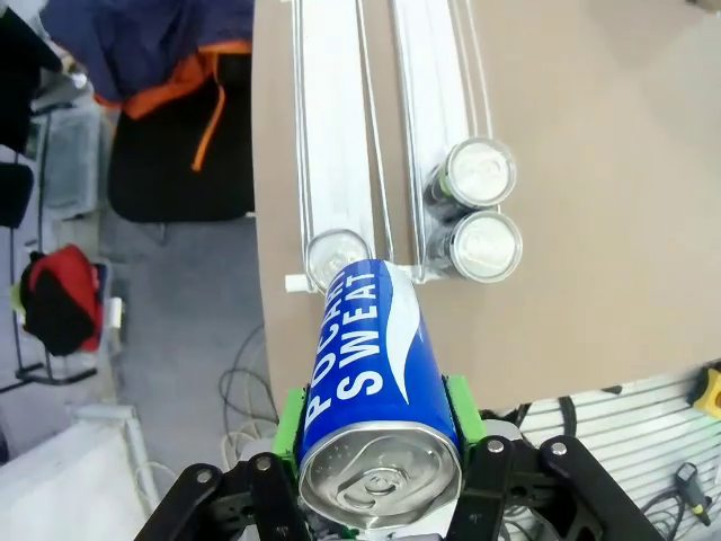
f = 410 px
the surface at (658, 81) observed depth: 429 millimetres
depth to the surface at (357, 194): 435 millimetres
the surface at (606, 133) depth from viewpoint: 436 millimetres
the surface at (533, 395) distance from viewpoint: 460 millimetres
the surface at (527, 395) distance to camera: 460 millimetres
the surface at (579, 139) depth: 436 millimetres
